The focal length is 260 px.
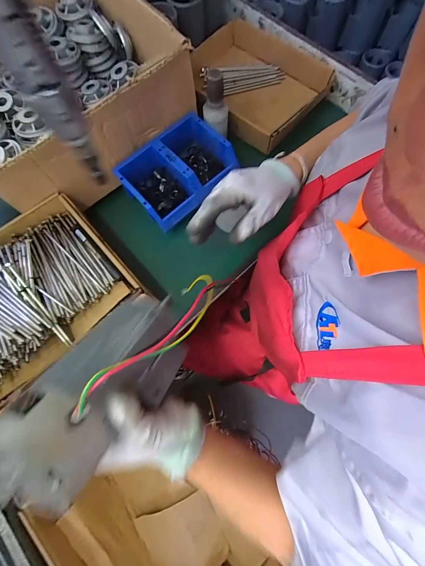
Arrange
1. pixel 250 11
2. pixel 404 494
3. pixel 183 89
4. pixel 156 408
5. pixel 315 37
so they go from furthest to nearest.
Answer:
pixel 315 37 > pixel 250 11 > pixel 183 89 > pixel 156 408 > pixel 404 494

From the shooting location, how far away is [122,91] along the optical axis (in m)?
0.43

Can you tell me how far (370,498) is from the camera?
172 millimetres

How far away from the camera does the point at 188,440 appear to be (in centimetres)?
25.9

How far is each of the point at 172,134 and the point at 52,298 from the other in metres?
0.39

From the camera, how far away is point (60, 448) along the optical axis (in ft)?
0.58

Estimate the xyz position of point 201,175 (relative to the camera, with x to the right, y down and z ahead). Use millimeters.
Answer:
(-24, -236, 574)

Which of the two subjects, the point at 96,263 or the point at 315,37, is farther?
the point at 315,37

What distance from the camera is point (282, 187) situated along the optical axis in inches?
12.98

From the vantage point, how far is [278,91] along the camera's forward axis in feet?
2.10

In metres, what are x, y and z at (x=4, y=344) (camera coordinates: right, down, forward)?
(-0.305, 0.090, 0.388)

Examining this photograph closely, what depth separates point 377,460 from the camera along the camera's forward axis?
0.17 m

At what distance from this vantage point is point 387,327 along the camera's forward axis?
0.606ft

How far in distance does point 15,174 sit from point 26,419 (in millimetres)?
398

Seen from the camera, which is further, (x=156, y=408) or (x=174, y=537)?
(x=174, y=537)

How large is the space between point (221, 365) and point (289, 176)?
1.532ft

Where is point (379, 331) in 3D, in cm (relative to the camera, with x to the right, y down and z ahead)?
(12.0, 3.5, 18.9)

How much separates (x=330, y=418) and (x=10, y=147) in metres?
0.61

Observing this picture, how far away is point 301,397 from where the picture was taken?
0.865ft

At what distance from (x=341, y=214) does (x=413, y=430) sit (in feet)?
0.63

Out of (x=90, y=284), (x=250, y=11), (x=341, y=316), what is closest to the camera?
(x=341, y=316)

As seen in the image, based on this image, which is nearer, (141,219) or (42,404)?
(42,404)

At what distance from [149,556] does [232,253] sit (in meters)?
0.55
